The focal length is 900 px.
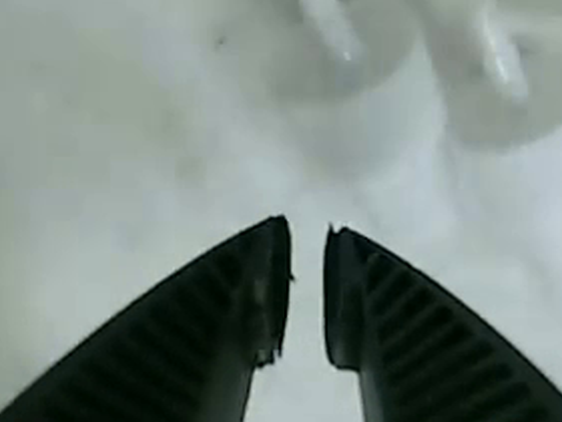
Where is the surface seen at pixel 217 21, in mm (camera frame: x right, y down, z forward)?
(-11, -32, 151)

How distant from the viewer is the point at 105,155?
0.17 m

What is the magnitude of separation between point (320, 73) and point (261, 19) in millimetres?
13

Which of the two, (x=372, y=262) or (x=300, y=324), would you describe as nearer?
(x=372, y=262)

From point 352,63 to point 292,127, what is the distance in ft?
0.05

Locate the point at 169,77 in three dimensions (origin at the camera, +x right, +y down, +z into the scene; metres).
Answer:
(-0.019, -0.023, 0.158)

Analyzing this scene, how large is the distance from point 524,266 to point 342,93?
0.05 m

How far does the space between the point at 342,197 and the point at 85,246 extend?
5.3 centimetres

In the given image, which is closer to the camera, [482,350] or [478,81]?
[482,350]

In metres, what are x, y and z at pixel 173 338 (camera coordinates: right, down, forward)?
(-0.013, 0.015, 0.112)

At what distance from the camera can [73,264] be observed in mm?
185

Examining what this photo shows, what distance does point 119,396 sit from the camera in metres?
0.10

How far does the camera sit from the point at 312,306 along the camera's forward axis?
181mm

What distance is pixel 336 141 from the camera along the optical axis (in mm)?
158

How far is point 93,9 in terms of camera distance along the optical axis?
0.505ft

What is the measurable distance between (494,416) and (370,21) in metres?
0.07

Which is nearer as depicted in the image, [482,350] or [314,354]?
[482,350]

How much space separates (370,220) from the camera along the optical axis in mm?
166

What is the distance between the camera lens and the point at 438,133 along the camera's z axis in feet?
0.51

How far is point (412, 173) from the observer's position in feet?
0.52

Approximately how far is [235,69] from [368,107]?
0.02 meters
